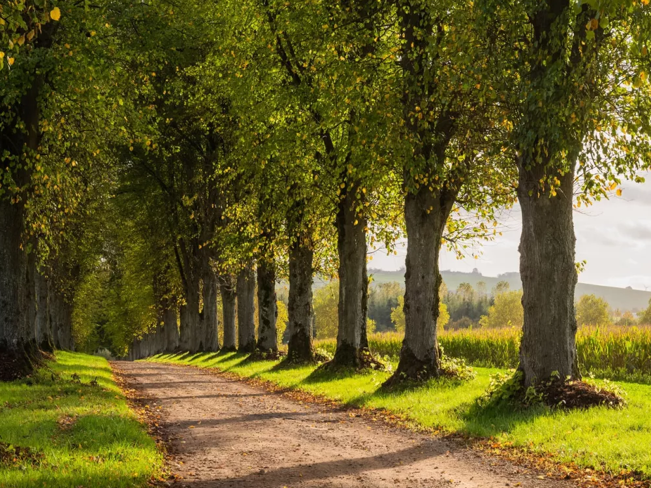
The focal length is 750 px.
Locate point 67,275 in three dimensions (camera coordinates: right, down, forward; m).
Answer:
(-17.69, 2.16, 51.29)

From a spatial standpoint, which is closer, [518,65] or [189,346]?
[518,65]

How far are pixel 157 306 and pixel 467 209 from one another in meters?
40.8

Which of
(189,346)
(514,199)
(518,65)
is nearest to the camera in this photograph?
(518,65)

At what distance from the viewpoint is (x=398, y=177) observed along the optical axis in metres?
22.3

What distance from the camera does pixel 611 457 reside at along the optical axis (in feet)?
34.1

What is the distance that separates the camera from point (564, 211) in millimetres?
14535

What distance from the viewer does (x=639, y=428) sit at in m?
12.1

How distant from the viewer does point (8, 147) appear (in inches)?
786

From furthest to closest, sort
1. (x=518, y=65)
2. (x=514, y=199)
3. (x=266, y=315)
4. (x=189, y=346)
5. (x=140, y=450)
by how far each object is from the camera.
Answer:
1. (x=189, y=346)
2. (x=266, y=315)
3. (x=514, y=199)
4. (x=518, y=65)
5. (x=140, y=450)

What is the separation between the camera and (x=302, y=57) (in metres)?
23.0

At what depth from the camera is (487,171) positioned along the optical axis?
2029 centimetres

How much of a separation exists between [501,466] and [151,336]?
71180 mm

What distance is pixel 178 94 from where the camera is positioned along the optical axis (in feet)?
90.2

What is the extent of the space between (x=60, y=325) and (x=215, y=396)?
38793 millimetres

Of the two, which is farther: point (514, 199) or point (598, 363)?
point (598, 363)

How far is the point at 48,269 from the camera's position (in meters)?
37.3

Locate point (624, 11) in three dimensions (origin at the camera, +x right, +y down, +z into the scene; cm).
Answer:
(462, -360, 1162)

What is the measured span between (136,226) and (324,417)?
3149 centimetres

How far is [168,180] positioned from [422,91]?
85.3 feet

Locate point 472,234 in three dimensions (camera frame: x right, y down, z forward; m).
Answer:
(5.29, -0.35, 27.26)

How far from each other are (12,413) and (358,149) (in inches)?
359
